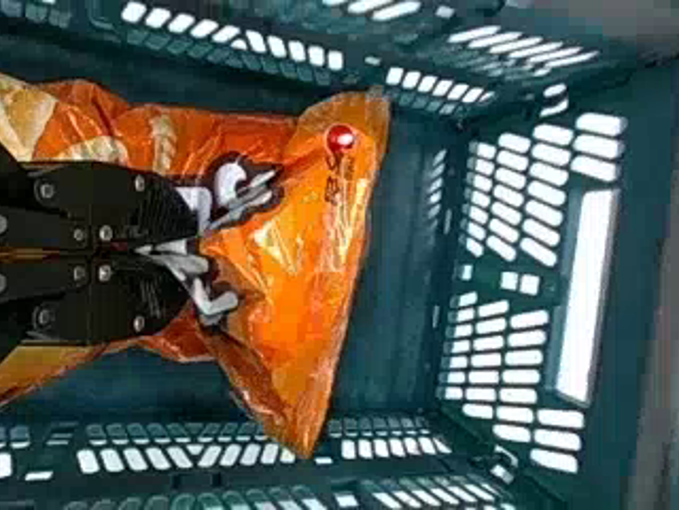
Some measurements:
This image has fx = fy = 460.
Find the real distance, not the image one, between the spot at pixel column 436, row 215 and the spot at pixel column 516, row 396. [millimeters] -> 116 millimeters
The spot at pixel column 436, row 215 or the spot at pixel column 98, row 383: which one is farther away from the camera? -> The spot at pixel column 436, row 215
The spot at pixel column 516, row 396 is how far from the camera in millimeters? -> 227 millimeters
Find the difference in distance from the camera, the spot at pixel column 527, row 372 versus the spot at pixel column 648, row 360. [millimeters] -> 59 millimeters
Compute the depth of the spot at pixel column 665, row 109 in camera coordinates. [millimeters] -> 165 millimeters
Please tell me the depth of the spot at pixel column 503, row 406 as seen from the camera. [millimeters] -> 234 millimeters
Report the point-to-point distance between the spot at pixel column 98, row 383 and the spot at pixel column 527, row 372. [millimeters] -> 213 millimeters
